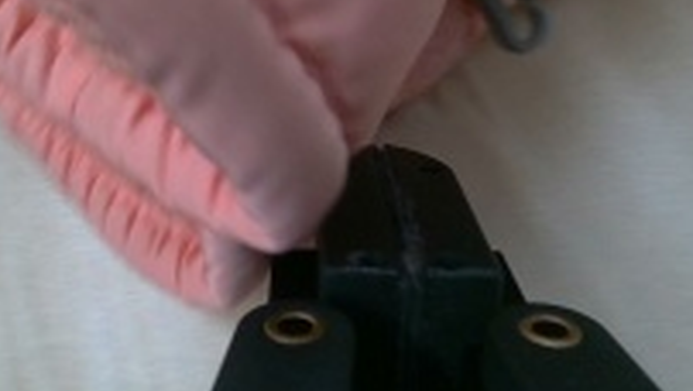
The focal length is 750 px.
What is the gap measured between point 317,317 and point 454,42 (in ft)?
0.241

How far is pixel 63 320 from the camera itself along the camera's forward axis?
0.126 m

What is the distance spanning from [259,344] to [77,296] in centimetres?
7.1

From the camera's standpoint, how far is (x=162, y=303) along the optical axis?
0.118m

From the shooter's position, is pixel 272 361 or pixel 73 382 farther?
pixel 73 382

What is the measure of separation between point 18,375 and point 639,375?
0.100 m

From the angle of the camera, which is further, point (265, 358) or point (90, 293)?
point (90, 293)

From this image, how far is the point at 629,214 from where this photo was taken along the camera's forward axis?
11.7 cm

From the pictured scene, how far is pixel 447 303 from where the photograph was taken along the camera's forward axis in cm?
7.4

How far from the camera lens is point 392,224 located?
8.4 cm

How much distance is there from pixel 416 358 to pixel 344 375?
1.5 cm

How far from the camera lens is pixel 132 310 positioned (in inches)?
4.85

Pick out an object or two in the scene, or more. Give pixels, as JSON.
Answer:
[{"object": "ruffled cuff", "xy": [97, 166]}]

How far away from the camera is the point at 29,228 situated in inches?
5.27

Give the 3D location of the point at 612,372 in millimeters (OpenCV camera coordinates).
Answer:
(22, 15, 64)

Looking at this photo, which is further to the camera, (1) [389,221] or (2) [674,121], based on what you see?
(2) [674,121]

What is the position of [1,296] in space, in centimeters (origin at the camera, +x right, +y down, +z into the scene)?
(-6.1, 1.8, 13.0)

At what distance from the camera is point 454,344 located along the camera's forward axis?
7.6 centimetres
